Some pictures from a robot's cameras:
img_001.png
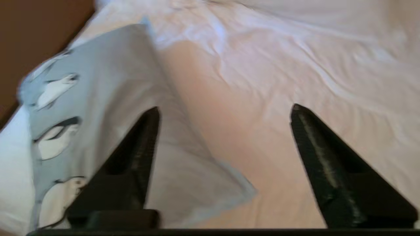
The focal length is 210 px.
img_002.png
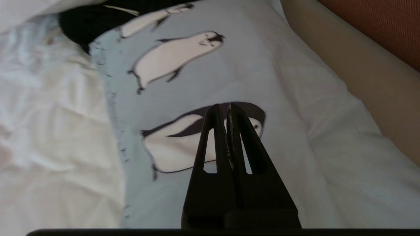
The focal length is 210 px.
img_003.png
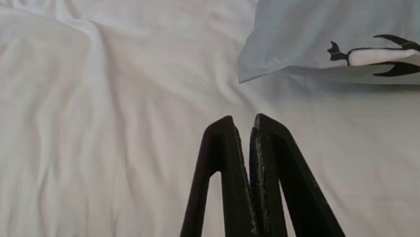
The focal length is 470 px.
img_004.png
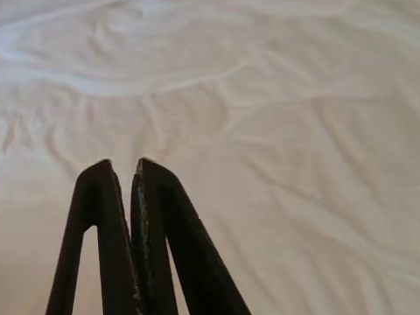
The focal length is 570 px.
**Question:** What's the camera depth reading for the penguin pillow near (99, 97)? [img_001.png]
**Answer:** The depth is 36cm.

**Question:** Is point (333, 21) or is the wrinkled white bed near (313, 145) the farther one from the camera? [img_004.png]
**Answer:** Point (333, 21), I'd say.

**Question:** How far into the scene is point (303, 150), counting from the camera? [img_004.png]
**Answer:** About 62cm from the camera.

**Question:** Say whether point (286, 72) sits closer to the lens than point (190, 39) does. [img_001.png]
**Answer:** Yes.

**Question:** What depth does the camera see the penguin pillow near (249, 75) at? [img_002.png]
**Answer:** I'd estimate 22cm.

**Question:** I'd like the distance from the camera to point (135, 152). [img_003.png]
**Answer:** Estimated at 40cm.

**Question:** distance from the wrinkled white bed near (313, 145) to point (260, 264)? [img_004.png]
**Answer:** They're about 17cm apart.

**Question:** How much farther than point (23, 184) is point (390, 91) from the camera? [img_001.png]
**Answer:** Around 10cm, I think.

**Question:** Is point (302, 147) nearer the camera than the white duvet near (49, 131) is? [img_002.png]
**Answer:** Yes.

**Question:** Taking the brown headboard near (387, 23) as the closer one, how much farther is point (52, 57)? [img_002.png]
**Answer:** Depth difference is 15cm.

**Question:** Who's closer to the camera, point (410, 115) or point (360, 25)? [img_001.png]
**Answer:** Point (410, 115) sits closer.

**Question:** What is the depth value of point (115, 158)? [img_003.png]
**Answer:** Around 40cm.

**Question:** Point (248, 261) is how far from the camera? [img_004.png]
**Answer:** Close to 52cm.

